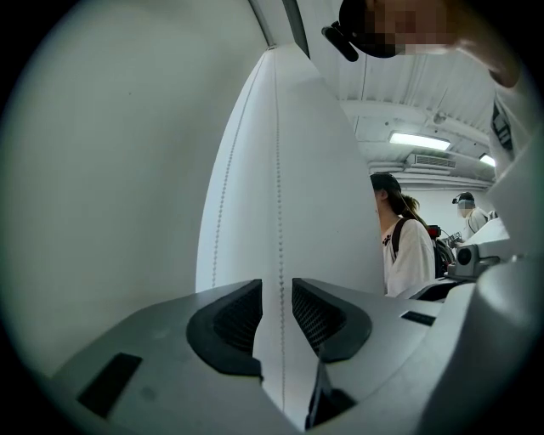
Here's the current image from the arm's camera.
distance camera the point at (x=370, y=157)
Approximately 1.90 metres.
distance camera the point at (x=367, y=121)
Approximately 1.29 metres.
distance camera the point at (x=361, y=135)
Approximately 1.53 metres.
I need the actual distance from the point at (x=370, y=157) to the point at (x=367, y=121), not the on-screen one.
Straight line: 0.80 metres.
